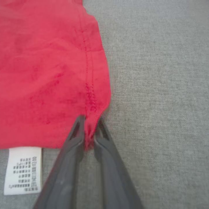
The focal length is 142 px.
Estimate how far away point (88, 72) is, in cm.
12.3
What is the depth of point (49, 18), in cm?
16.6
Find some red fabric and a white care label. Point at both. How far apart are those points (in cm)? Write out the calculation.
Red fabric: at (90, 127), depth: about 9.4 cm
White care label: at (22, 170), depth: about 9.5 cm
Gap in the image plane: about 5.4 cm
Depth gap = 9.5 - 9.4 = 0.1 cm
Total distance = sqrt(gap in the image plane^2 + depth gap^2) = sqrt(5.4^2 + 0.1^2) = 5.4 cm
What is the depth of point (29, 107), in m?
0.12
